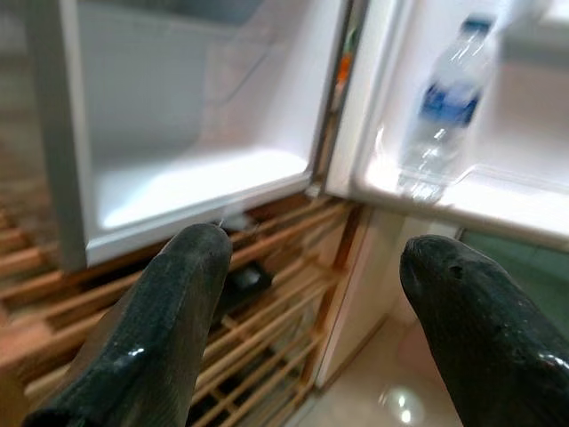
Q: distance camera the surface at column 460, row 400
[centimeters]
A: 7.5 centimeters
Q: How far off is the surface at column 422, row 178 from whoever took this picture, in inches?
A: 18.9 inches
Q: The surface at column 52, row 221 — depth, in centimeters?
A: 32.3 centimeters
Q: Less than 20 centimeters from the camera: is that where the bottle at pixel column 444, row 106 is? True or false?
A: false
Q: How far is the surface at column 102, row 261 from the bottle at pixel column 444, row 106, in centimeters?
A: 41.4 centimeters
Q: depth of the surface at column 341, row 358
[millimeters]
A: 966 millimeters
